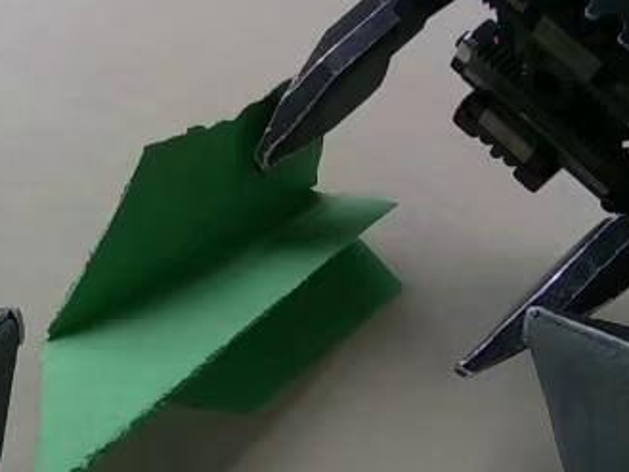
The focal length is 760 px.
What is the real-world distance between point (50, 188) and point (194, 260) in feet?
0.168

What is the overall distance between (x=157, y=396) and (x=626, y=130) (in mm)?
139

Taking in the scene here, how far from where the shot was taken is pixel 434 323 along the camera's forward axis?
235mm

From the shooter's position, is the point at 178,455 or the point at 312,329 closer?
the point at 178,455

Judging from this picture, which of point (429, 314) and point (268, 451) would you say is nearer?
point (268, 451)

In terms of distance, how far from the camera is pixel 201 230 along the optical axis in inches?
7.73

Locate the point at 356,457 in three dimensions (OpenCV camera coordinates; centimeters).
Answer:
(1.1, 5.7, 19.3)

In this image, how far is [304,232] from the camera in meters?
0.220

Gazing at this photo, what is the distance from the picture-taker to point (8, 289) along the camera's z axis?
186mm

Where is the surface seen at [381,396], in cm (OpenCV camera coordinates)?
(1.8, 4.4, 21.0)

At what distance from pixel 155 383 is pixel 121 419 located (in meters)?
0.013

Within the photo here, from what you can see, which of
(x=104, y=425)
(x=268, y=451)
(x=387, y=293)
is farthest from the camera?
(x=387, y=293)

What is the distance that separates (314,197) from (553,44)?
81 mm

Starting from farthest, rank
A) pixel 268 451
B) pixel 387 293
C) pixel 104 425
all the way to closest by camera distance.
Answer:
1. pixel 387 293
2. pixel 268 451
3. pixel 104 425

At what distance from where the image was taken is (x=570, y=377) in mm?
94

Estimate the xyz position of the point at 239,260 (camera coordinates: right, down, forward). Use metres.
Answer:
(-0.020, 0.007, 0.203)

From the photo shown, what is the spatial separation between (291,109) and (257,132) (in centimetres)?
1.1

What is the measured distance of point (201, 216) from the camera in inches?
7.65

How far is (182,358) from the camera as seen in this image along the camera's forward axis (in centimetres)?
16.4

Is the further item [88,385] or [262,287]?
[262,287]

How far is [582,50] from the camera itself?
0.194 metres

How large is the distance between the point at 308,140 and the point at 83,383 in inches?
3.65

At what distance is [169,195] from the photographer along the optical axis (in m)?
0.180
